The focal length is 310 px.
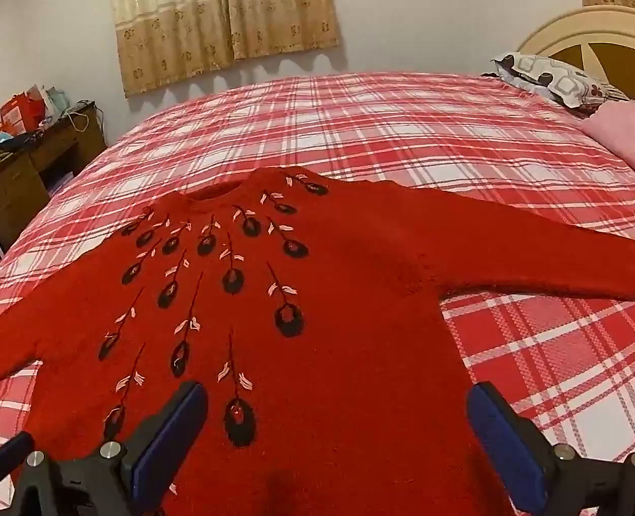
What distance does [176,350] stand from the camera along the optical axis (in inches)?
7.80

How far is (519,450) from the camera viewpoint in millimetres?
60

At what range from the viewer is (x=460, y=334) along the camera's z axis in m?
0.185

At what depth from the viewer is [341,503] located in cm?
11.6

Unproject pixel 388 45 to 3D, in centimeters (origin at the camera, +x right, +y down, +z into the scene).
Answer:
(44.4, -144.9, 170.5)

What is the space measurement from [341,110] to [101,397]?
2.139ft

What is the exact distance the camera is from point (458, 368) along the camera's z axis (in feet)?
0.528

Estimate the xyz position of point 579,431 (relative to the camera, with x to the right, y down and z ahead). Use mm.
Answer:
(155, 98, 112)

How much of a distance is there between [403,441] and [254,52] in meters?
2.136

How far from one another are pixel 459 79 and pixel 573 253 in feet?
3.609

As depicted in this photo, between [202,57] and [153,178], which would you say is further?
[202,57]

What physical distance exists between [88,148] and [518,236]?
242.0cm

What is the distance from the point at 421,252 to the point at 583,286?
147 mm

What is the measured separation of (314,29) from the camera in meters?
1.592

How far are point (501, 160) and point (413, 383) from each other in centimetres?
37.5

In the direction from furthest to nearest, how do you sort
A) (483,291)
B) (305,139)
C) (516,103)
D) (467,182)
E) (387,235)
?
(516,103) → (305,139) → (467,182) → (387,235) → (483,291)

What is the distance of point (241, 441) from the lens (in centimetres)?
14.5

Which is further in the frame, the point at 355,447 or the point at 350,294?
the point at 350,294

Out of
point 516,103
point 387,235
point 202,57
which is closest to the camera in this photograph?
point 387,235

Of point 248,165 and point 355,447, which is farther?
point 248,165

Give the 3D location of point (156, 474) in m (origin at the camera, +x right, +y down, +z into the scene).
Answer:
(-0.046, 0.058, 0.063)

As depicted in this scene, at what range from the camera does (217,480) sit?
12.8cm

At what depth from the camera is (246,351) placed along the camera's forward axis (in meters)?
0.193
